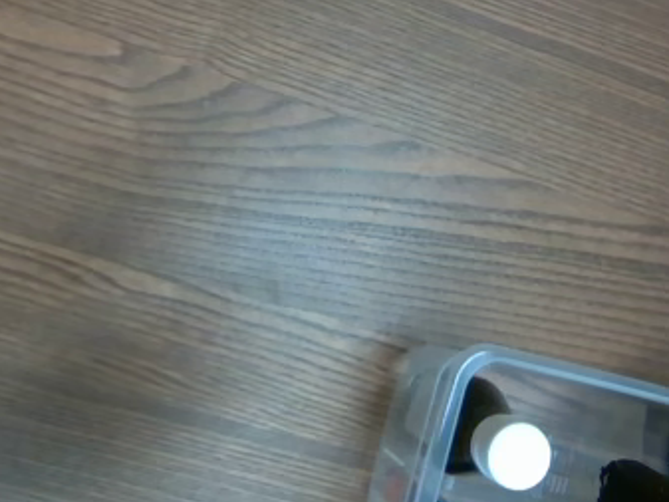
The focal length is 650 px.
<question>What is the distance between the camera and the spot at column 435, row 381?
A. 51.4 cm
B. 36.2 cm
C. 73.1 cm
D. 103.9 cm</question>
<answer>B.</answer>
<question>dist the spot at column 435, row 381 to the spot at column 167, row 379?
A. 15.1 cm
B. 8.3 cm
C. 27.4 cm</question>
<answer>A.</answer>
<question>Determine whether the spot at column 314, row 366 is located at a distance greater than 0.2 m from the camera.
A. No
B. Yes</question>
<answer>B.</answer>
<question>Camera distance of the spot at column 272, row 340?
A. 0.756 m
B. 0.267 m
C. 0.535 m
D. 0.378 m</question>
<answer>D.</answer>
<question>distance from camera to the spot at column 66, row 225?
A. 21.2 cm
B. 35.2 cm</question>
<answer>B.</answer>
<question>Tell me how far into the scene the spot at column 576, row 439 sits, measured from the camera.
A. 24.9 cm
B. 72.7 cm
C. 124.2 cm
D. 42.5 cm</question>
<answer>D.</answer>
